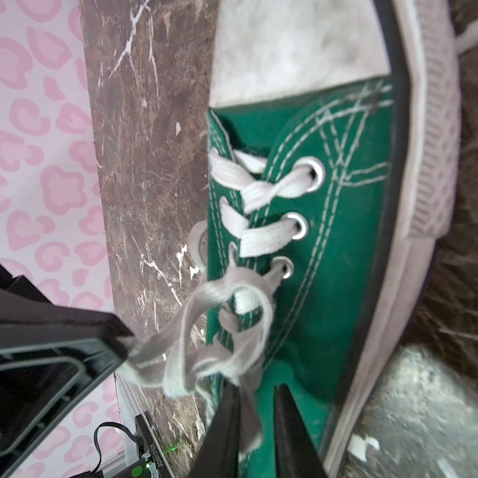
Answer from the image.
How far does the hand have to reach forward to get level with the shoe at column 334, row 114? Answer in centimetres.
~1.5 cm.
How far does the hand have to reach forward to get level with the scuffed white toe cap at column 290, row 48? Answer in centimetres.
~2.6 cm.
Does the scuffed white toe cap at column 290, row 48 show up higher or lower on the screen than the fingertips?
Higher.
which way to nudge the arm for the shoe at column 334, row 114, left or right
Right.
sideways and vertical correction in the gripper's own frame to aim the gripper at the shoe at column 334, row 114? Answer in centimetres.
2.1 cm right / 8.4 cm up.
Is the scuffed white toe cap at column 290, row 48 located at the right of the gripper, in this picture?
Yes.
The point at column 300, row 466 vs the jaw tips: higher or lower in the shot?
Lower.
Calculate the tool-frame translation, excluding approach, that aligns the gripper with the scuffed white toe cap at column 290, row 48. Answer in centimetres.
1.1 cm right / 9.9 cm up.
